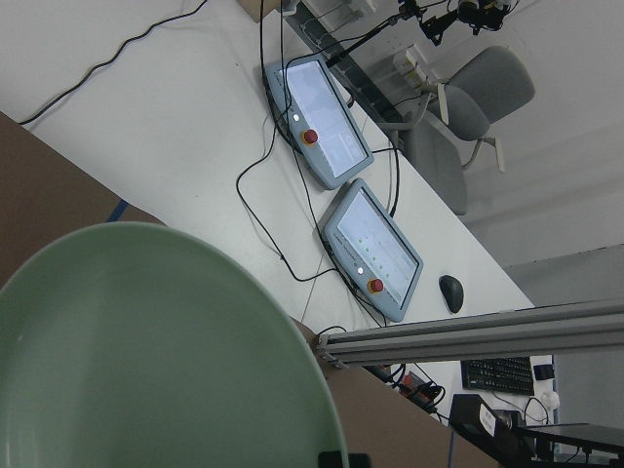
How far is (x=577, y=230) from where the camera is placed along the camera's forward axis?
238.5 centimetres

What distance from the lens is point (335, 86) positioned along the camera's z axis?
1.110 m

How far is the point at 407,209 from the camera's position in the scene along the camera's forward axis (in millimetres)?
1259

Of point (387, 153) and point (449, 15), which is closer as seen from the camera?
point (449, 15)

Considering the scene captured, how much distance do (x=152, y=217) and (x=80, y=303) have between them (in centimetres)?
39.2

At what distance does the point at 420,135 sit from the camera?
2.124m

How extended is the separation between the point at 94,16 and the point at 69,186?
1.176 ft

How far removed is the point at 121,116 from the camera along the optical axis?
0.719 meters

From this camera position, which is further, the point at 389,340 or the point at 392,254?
the point at 392,254

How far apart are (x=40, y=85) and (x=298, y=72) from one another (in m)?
0.546

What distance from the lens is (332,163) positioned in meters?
1.023

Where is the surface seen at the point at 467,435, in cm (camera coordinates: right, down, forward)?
(39.3, 50.4, 114.2)

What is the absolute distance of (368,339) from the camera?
0.689 m

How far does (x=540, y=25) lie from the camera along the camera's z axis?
2.134m

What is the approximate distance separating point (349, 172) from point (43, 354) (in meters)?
0.891

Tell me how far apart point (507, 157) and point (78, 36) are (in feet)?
8.255

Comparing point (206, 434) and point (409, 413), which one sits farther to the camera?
point (409, 413)

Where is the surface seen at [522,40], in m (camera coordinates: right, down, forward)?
(1.026, -0.956, 2.206)

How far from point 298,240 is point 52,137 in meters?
0.473

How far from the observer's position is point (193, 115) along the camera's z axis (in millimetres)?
818

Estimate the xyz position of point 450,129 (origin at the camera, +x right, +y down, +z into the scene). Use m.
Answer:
(0.699, -0.537, 2.277)

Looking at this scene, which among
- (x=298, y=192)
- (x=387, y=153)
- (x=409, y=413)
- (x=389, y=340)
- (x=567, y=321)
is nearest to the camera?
(x=567, y=321)

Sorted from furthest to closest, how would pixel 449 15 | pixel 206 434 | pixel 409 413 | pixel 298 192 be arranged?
pixel 449 15, pixel 298 192, pixel 409 413, pixel 206 434
